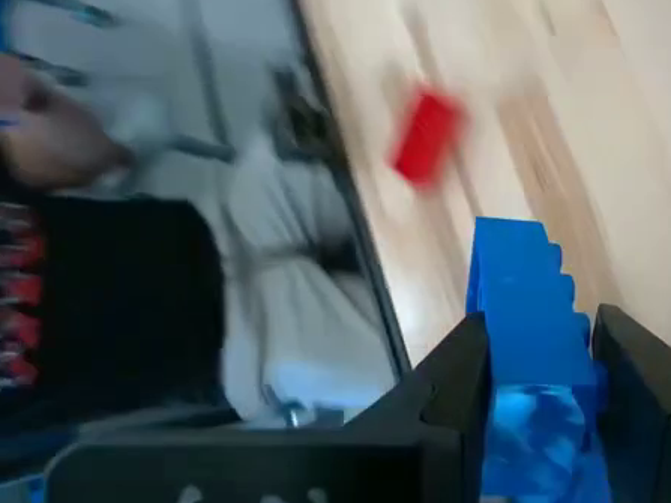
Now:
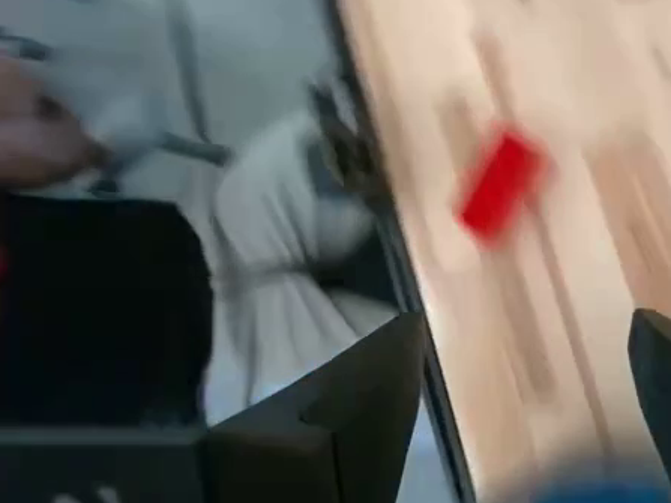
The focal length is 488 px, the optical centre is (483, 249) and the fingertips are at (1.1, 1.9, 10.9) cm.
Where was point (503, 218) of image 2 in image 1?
[432, 166]
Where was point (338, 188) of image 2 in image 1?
[297, 153]
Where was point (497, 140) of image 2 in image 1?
[419, 97]
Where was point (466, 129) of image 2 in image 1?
[400, 94]
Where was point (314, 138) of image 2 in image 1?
[275, 112]
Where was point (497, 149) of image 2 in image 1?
[419, 105]
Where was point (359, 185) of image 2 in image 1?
[314, 149]
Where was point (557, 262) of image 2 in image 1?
[475, 198]
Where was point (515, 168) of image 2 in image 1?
[438, 122]
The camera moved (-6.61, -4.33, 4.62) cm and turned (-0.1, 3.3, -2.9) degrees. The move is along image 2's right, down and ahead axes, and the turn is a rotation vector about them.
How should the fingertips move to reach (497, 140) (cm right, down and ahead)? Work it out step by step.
In image 1: (419, 97)
Lens distortion: small
Corrected for the turn = (419, 97) rotated by (0.1, -3.3, 2.9) degrees = (398, 91)
Shift in x = 398 - 497 = -99 px
Pixels from centre = 398 - 483 = -85 px
Depth = (focal length * move right - pixels from centre * move ahead) / shift = (488 * (-6.61) - (-85) * 4.62) / (-99) = (-3225.68 - (-392.7)) / (-99) = -2832.98 / (-99) = 28.6 cm
Right of the camera = (x - centre x) * depth / focal length = (497 - 483) * 28.6 / 488 = 0.8 cm
Down from the camera = (y - centre y) * depth / focal length = (140 - 249) * 28.6 / 488 = -6.4 cm
Offset = (right, down, depth) - fingertips = (0.8, -6.4, 28.6) - (1.1, 1.9, 10.9) = (-0.3, -8.3, 17.7) cm
Between the fingers? no
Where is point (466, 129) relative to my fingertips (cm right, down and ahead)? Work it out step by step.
In image 1: (400, 94)
Lens distortion: small
Corrected for the turn = (400, 94) rotated by (0.1, -3.3, 2.9) degrees = (379, 87)
Shift in x = 379 - 466 = -87 px
Pixels from centre = 379 - 483 = -104 px
Depth = (focal length * move right - pixels from centre * move ahead) / shift = (488 * (-6.61) - (-104) * 4.62) / (-87) = (-3225.68 - (-480.48)) / (-87) = -2745.2 / (-87) = 31.6 cm
Right of the camera = (x - centre x) * depth / focal length = (466 - 483) * 31.6 / 488 = -1.1 cm
Down from the camera = (y - centre y) * depth / focal length = (129 - 249) * 31.6 / 488 = -7.8 cm
Offset = (right, down, depth) - fingertips = (-1.1, -7.8, 31.6) - (1.1, 1.9, 10.9) = (-2.2, -9.7, 20.7) cm
Between the fingers? no
